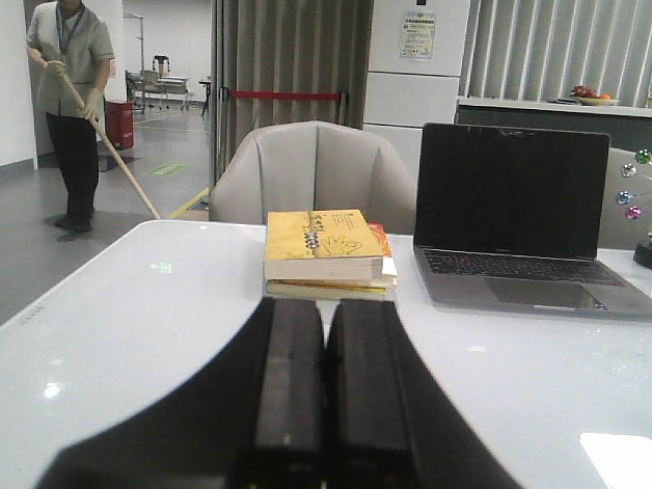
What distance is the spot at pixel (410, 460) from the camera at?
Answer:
7.0 cm from the camera.
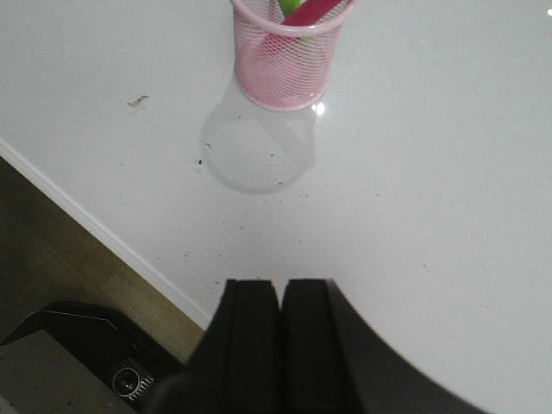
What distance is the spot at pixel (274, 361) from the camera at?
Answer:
8.3 cm from the camera.
